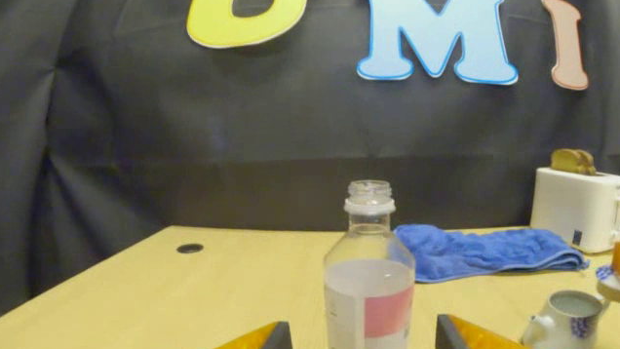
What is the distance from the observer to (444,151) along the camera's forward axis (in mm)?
646

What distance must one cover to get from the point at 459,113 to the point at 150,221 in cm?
83.9

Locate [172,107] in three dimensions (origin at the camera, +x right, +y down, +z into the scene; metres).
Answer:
(-0.345, -0.189, 0.708)

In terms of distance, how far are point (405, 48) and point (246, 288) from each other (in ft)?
2.076

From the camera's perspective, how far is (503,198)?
64.3 centimetres

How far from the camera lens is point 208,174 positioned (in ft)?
2.376

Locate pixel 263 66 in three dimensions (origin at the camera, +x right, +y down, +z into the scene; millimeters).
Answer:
(-111, -277, 667)

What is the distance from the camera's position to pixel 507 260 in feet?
1.428

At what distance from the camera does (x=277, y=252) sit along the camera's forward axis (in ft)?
1.996

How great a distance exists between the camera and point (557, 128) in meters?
0.597

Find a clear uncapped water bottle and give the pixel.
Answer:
(368,300)

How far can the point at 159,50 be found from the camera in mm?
692

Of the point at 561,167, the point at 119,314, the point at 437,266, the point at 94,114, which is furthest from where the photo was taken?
the point at 94,114

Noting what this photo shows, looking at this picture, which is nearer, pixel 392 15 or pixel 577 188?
pixel 577 188

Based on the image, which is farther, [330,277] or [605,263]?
[605,263]

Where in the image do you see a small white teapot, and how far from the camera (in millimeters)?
(562, 325), 192 millimeters

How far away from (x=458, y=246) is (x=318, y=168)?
350 mm

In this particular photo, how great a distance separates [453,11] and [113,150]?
3.156 feet

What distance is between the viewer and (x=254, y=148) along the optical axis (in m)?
0.698
